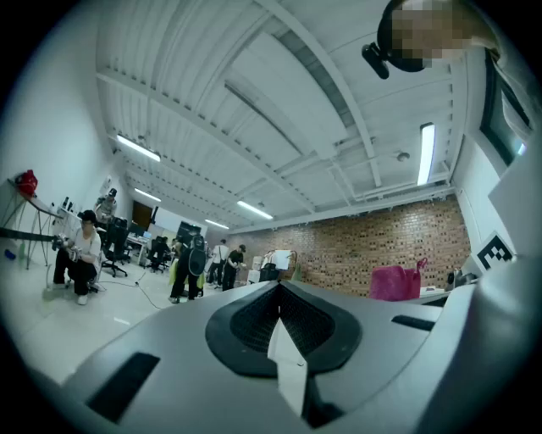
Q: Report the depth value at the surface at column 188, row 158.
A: 2.48 meters
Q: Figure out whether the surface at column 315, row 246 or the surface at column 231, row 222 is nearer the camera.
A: The surface at column 315, row 246
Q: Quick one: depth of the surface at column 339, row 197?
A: 3.05 meters
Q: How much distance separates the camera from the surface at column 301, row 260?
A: 3.26 meters
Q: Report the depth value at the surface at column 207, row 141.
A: 2.05 meters
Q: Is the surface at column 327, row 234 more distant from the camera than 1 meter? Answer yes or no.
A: Yes
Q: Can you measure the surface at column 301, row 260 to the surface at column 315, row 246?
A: 0.55 meters
